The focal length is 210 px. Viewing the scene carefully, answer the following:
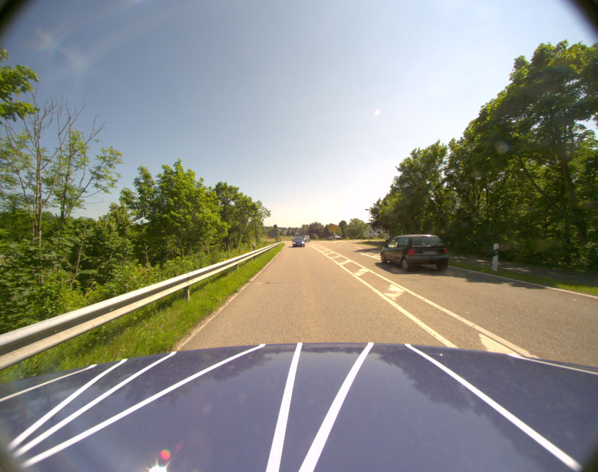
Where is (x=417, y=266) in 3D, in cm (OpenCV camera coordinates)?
(410, 98, 735)

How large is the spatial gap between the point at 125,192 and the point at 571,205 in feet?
84.8

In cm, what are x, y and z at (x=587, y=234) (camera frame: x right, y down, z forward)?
(1486, -18, 1084)

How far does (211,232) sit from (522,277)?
18561mm

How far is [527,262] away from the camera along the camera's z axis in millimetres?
11930

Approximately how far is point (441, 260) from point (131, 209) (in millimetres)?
19865

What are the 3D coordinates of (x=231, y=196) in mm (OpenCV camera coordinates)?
(-8718, -5220, 26467)

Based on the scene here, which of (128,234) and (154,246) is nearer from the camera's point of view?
(128,234)

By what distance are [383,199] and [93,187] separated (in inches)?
1755

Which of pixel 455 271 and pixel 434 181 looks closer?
pixel 455 271

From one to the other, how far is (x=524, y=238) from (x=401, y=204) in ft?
31.6

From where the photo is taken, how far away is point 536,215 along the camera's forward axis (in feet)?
41.5

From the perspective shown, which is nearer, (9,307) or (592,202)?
(9,307)

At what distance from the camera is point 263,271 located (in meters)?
10.2

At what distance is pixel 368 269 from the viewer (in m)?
9.46

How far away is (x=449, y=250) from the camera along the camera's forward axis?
6710 mm

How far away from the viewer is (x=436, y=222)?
23238 millimetres

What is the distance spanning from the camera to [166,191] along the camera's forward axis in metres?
17.6

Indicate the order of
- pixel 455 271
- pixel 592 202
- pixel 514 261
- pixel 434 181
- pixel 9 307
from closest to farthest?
pixel 9 307 < pixel 455 271 < pixel 592 202 < pixel 514 261 < pixel 434 181

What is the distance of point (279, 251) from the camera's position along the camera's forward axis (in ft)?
72.5

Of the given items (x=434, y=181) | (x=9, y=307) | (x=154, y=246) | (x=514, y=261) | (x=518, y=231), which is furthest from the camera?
(x=434, y=181)

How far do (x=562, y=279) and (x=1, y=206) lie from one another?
21938 mm

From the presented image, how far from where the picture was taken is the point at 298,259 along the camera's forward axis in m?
14.9
